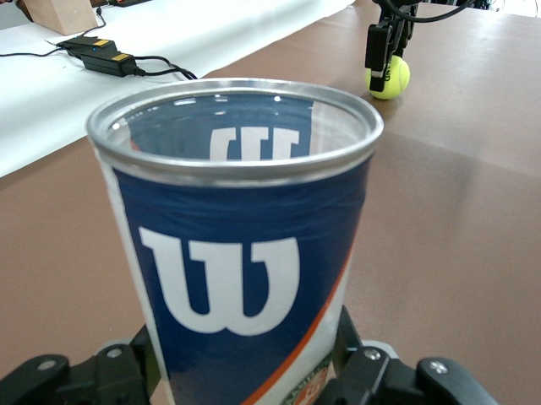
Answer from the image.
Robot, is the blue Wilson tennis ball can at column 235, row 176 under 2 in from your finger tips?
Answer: no
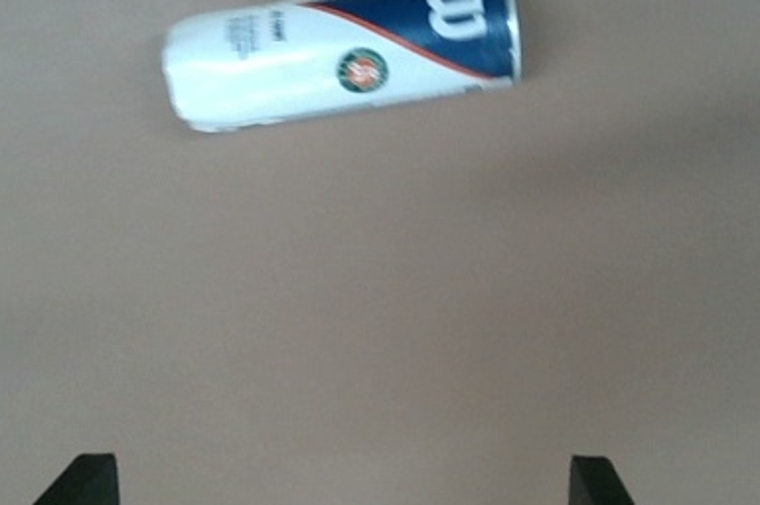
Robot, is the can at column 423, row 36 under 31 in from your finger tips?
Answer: yes
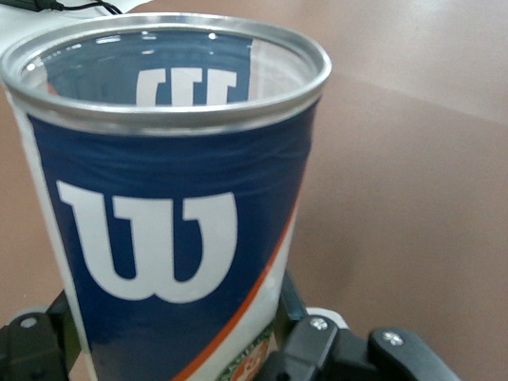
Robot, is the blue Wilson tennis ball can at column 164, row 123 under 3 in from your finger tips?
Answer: no
